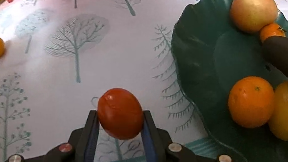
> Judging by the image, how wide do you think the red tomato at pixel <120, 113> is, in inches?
1.1
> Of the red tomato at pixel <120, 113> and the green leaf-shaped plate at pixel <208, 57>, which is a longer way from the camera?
green leaf-shaped plate
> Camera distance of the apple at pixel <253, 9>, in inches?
5.5
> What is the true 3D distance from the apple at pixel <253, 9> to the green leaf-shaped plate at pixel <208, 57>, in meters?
0.085
